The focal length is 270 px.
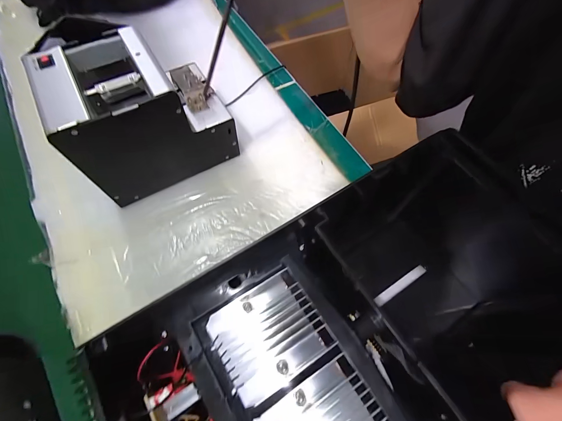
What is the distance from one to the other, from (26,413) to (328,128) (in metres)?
0.496

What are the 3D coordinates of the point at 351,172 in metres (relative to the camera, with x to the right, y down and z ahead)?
(0.104, -0.056, 0.398)

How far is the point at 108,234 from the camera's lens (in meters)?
0.348

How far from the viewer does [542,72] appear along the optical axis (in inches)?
8.16

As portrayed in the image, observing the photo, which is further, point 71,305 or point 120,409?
point 71,305

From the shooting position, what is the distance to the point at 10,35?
20.07 inches

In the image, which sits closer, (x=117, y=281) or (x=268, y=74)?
(x=117, y=281)

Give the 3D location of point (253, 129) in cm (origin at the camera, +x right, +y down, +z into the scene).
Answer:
(-4.4, -13.0, 43.4)

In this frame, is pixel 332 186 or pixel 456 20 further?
pixel 332 186

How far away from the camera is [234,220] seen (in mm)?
362

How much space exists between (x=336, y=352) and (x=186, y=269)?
0.213m

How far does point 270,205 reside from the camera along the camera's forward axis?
0.374 m

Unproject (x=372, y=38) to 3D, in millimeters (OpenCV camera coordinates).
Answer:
(98, -185, 292)

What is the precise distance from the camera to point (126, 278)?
0.325 metres

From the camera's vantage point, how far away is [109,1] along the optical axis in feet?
1.766

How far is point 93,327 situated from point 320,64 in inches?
60.48

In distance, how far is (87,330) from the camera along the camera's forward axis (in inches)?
11.72

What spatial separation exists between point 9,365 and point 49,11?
620mm

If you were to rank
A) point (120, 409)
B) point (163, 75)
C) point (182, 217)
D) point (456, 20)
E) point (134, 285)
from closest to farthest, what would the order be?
1. point (120, 409)
2. point (456, 20)
3. point (163, 75)
4. point (134, 285)
5. point (182, 217)

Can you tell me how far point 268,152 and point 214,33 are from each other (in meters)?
0.339

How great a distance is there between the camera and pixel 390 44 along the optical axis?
0.984ft

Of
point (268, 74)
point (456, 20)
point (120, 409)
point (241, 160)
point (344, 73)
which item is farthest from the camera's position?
point (344, 73)

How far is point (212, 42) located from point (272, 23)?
1521mm
